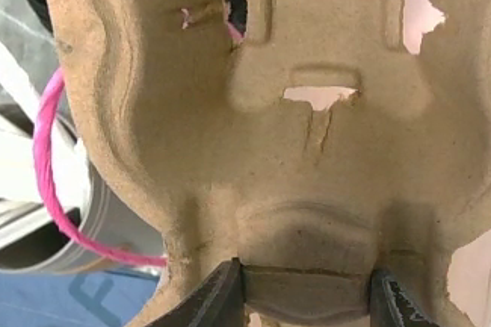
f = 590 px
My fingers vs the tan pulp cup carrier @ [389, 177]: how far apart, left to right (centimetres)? That's 1.9 centimetres right.
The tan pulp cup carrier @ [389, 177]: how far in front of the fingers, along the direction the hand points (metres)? It's 0.019 metres.
